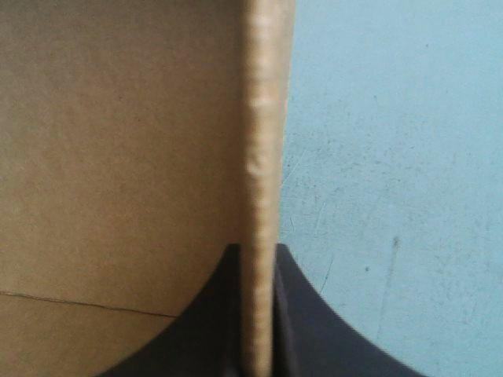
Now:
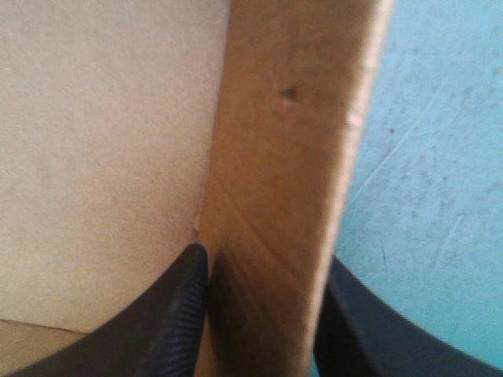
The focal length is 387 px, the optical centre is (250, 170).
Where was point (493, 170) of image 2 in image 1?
[336, 181]
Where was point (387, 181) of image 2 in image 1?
[290, 186]
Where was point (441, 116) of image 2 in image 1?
[310, 158]
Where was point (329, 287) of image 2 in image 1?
on the gripper
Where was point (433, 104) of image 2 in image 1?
[306, 153]
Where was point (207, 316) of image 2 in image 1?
moved
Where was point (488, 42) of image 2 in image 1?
[325, 130]
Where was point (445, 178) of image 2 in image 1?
[315, 185]
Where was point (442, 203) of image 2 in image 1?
[315, 196]
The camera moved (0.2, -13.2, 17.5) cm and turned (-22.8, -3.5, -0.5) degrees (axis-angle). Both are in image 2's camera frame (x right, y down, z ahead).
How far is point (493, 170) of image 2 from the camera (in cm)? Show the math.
In image 1: (336, 181)
Lens distortion: small
With the camera's turn undone = (336, 181) rotated by (22.8, 3.5, 0.5) degrees = (369, 20)
Disparity in y = 20 - 170 = -150 px
Pixels from centre = 20 - 170 = -150 px
Depth = (focal length * move down - pixels from centre * move ahead) / disparity = (387 * (-13.2) - (-150) * 17.5) / (-150) = (-5108.4 - (-2625)) / (-150) = -2483.4 / (-150) = 16.6 cm
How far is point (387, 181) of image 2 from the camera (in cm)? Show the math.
In image 1: (290, 186)
Lens distortion: small
With the camera's turn undone = (290, 186) rotated by (22.8, 3.5, 0.5) degrees = (318, 26)
Disparity in y = 26 - 181 = -155 px
Pixels from centre = 26 - 170 = -144 px
Depth = (focal length * move down - pixels from centre * move ahead) / disparity = (387 * (-13.2) - (-144) * 17.5) / (-155) = (-5108.4 - (-2520)) / (-155) = -2588.4 / (-155) = 16.7 cm
